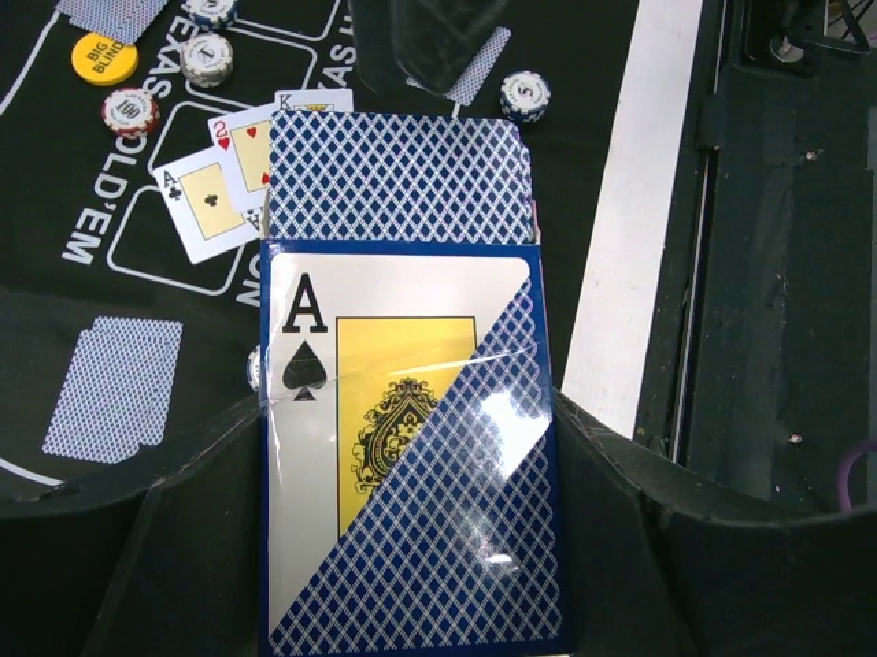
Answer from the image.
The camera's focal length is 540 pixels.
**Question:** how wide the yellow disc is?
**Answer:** The yellow disc is approximately 5.3cm in width.

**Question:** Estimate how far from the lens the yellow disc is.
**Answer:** The yellow disc has a depth from the camera of 43.0cm.

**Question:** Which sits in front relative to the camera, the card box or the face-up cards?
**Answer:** For the card box versus the face-up cards, closer to the camera is the card box.

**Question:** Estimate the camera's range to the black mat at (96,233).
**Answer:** Relative to the camera, the black mat sits at a depth of 39.7cm.

